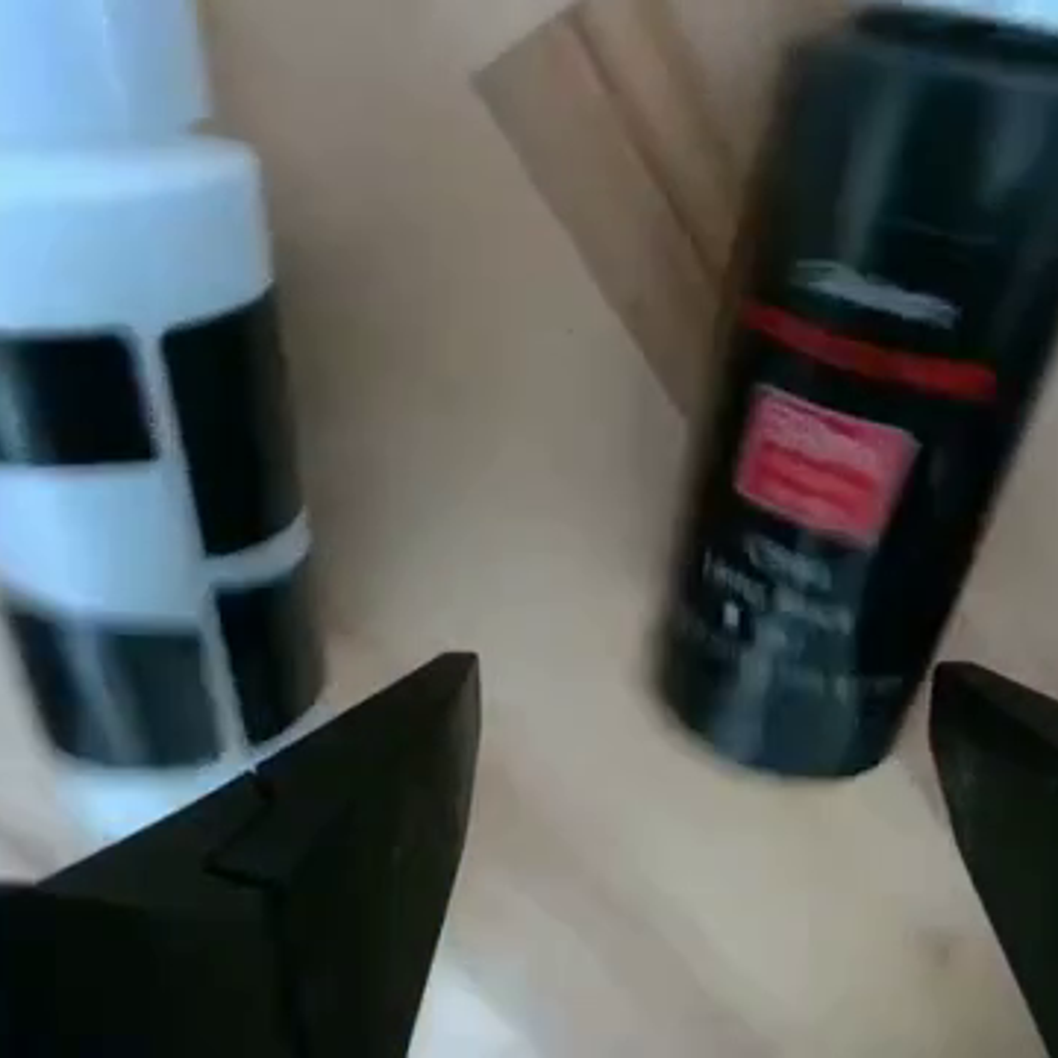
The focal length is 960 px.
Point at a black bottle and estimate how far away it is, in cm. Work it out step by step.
Position in the image: (900, 412)
Opposite edges: (730, 324), (1033, 408)
Size in pixels = √((1033 - 730)² + (408 - 324)²) = 314 px
Physical size ≈ 3.1 cm
Depth = focal length × physical size / size in pixels = 960 × 3.1 / 314 = 9.5 cm
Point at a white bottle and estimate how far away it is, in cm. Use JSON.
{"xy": [92, 383], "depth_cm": 8.5}
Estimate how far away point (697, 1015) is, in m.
0.182
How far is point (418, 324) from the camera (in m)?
0.115
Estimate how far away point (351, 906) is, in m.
0.070
